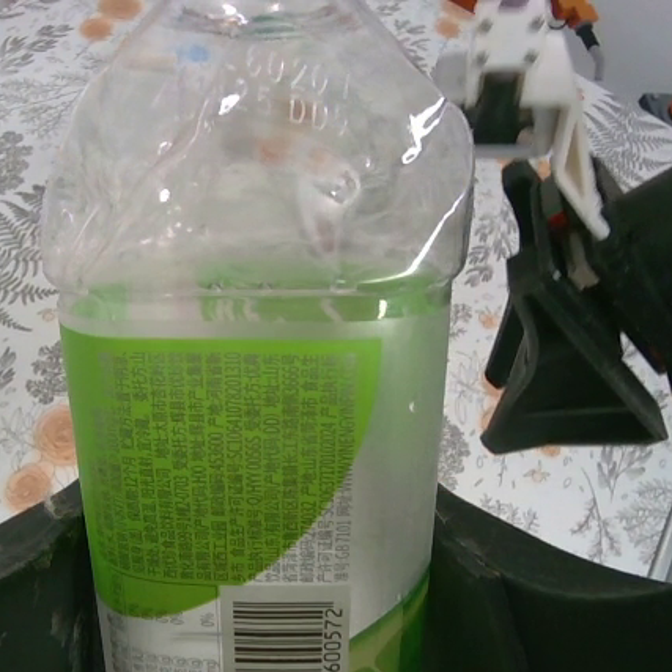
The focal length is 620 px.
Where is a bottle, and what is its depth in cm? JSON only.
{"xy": [258, 197], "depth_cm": 6.6}
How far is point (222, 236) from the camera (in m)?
0.065
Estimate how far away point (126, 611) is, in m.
0.081
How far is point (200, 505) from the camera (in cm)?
7.3
